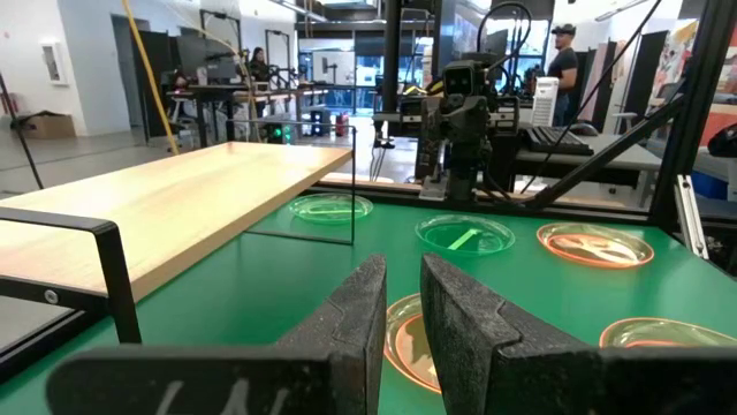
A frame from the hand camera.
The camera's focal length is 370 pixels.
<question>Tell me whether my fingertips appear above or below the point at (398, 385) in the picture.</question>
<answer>The fingertips appear above the point at (398, 385) in the picture.</answer>
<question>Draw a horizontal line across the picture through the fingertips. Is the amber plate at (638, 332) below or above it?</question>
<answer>The amber plate at (638, 332) appears below the fingertips in the picture.</answer>
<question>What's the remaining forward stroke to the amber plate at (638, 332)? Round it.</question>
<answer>Roughly 0.22 m.</answer>
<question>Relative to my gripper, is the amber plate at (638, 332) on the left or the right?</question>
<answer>I'd say right.</answer>
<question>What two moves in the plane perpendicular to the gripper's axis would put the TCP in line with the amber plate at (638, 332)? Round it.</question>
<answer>Shift 0.27 m right and 0.19 m down.</answer>
